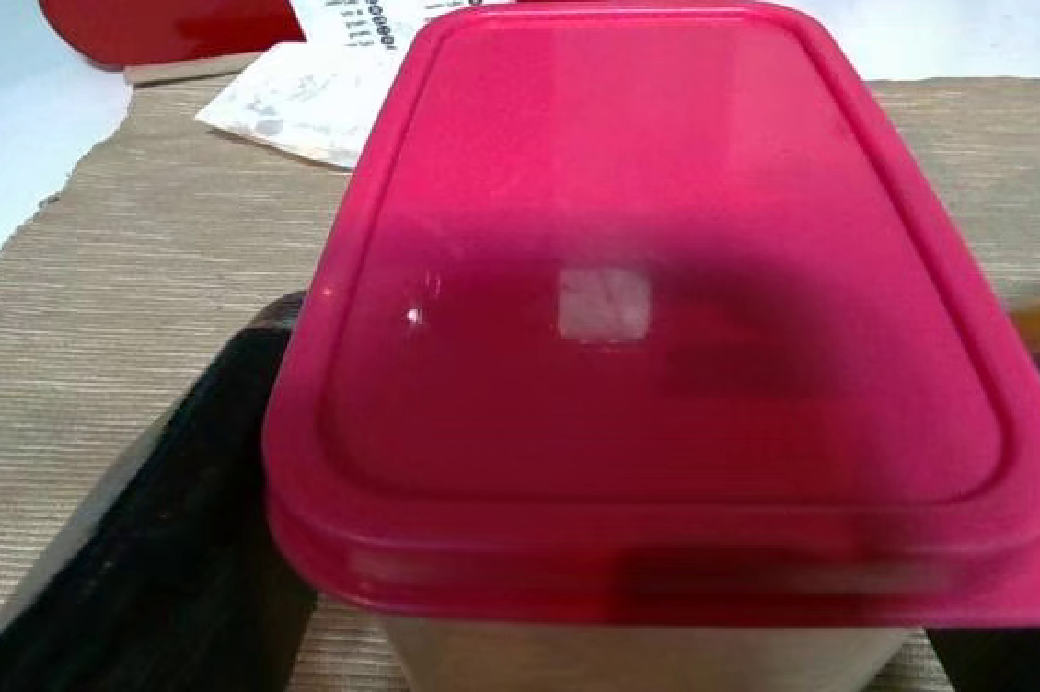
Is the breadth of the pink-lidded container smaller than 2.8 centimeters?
no
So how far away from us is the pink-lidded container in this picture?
approximately 6.3 centimeters
